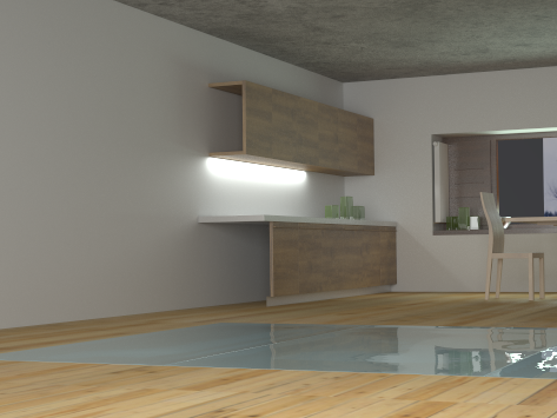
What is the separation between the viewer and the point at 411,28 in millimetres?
9272

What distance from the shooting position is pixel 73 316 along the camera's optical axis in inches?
304

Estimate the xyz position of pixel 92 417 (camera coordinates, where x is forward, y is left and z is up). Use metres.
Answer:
(3.17, 0.56, -0.63)

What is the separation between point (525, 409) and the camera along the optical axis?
3.11 meters

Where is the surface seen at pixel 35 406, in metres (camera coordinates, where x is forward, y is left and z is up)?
(3.43, 0.78, -0.64)

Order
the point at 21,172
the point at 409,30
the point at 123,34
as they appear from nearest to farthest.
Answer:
the point at 21,172
the point at 123,34
the point at 409,30

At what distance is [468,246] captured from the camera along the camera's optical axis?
37.8ft

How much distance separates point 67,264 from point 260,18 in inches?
107

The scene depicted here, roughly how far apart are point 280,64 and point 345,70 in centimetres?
91

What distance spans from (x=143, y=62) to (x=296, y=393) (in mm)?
5474

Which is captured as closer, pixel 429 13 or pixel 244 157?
pixel 429 13

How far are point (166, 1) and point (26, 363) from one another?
421 centimetres

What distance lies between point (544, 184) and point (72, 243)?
595 centimetres

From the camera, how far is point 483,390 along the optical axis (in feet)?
11.6

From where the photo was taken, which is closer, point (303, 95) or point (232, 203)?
point (232, 203)

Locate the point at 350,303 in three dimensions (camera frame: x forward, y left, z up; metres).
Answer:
(9.52, -0.66, -0.86)

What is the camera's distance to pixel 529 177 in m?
11.7

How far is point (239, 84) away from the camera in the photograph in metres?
9.37

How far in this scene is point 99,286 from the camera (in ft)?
26.2

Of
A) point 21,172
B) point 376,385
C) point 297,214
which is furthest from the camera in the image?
point 297,214

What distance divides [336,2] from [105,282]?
2.83m

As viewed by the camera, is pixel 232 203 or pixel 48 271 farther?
pixel 232 203

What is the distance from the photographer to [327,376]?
405 cm
